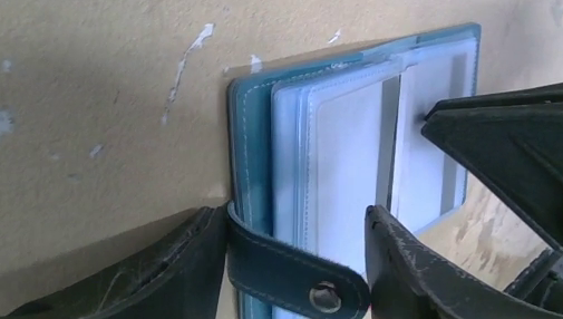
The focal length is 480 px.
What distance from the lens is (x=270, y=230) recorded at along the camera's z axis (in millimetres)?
168

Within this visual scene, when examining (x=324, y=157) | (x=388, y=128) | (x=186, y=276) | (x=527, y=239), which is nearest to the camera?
(x=186, y=276)

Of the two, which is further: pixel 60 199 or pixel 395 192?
pixel 395 192

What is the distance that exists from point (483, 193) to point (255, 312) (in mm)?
201

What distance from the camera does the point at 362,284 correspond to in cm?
12.9

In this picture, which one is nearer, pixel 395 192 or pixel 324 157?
pixel 324 157

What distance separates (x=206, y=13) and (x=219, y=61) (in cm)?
1.4

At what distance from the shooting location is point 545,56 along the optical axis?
32.2cm

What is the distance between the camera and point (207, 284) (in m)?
0.12

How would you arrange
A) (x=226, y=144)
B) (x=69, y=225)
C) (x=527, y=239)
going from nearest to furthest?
(x=69, y=225) < (x=226, y=144) < (x=527, y=239)

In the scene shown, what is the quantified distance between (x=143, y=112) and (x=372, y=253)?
71mm

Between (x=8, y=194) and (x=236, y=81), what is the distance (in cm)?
6.5

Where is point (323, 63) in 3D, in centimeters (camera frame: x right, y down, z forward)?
(1.5, -3.4, 16.6)

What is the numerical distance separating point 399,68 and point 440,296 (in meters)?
0.13

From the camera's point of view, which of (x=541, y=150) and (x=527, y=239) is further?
(x=527, y=239)

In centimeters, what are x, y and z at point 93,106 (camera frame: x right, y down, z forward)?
(-4.5, -1.3, 11.9)

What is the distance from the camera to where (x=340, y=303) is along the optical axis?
0.13 m

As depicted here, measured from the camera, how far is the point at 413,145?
0.708 ft

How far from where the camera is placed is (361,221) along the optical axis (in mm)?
203

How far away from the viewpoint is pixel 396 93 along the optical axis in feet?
0.64

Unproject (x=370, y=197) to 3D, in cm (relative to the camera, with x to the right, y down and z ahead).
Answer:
(3.8, 1.6, 20.3)

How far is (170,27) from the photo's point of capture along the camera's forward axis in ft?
0.41

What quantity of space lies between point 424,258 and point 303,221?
7.8 centimetres
